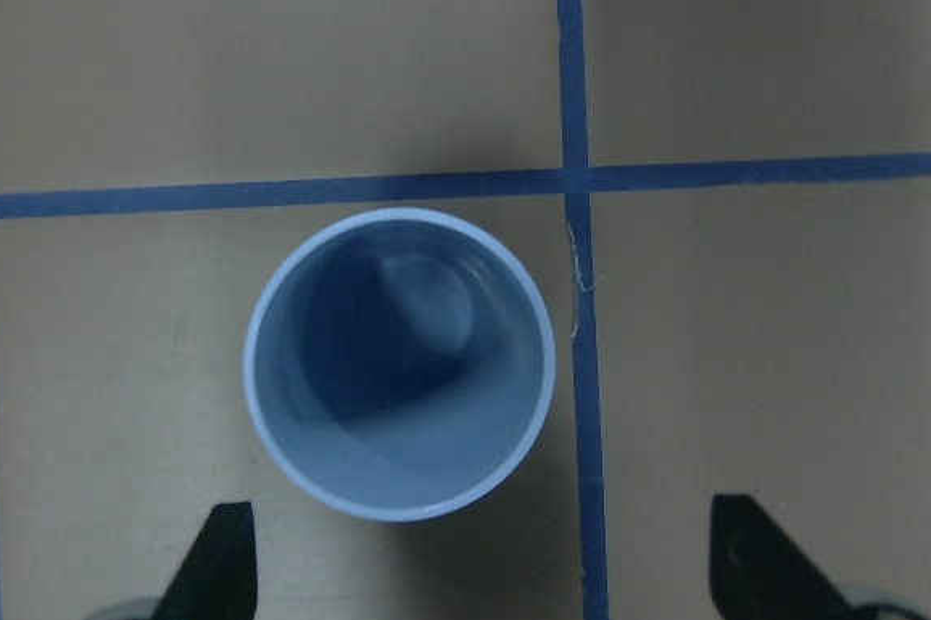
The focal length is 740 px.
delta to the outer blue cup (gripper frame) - Left by 0.8 inches / up by 0.2 inches / forward by 5.0 inches
